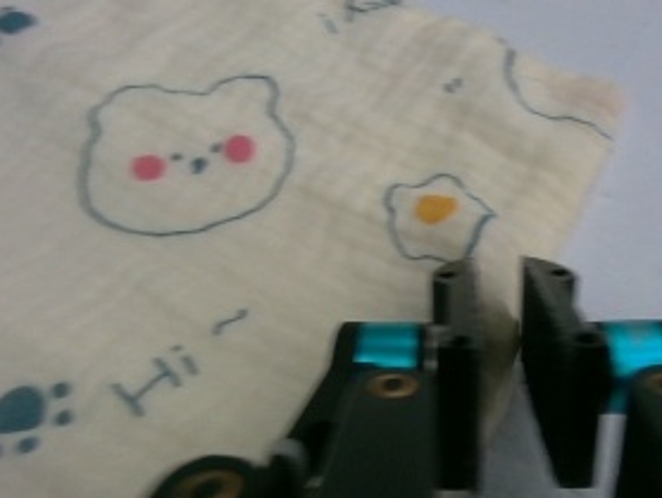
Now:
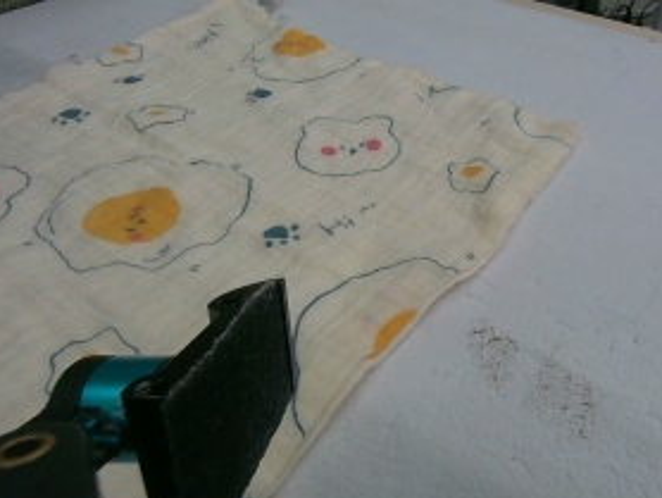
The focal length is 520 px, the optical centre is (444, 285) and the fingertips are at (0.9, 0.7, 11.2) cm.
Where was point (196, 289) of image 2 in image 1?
out of view
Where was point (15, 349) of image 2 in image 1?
out of view
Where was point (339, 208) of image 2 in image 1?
[165, 327]
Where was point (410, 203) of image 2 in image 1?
[320, 303]
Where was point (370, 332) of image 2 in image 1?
out of view
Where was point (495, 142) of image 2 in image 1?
[474, 134]
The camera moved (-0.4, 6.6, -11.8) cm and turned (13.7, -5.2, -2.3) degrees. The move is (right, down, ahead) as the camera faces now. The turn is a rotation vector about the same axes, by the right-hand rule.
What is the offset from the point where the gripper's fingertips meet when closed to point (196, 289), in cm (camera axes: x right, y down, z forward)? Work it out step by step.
In image 1: out of view, so can't triangulate
Estimated depth ≈ 19.3 cm
Right of the camera = (x − centre x) × depth ÷ focal length = (196 − 444) × 19.3 ÷ 520 = -9.2 cm
Down from the camera = (y − centre y) × depth ÷ focal length = (289 − 285) × 19.3 ÷ 520 = 0.1 cm
From the fingertips = (right, down, depth) − fingertips = (-9.2, 0.1, 19.3) − (0.9, 0.7, 11.2) = (-10.1, -0.6, 8.1) cm
Is that point where the fingertips would close? no
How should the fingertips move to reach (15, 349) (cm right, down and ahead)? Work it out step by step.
In image 1: out of view, so can't triangulate
Estimated depth ≈ 17.3 cm
Right of the camera ≈ -14.5 cm
Down from the camera ≈ 2.2 cm
From the fingertips = (right, down, depth) − fingertips = (-14.5, 2.2, 17.3) − (0.9, 0.7, 11.2) = (-15.4, 1.5, 6.1) cm
Is that point where the fingertips would close? no
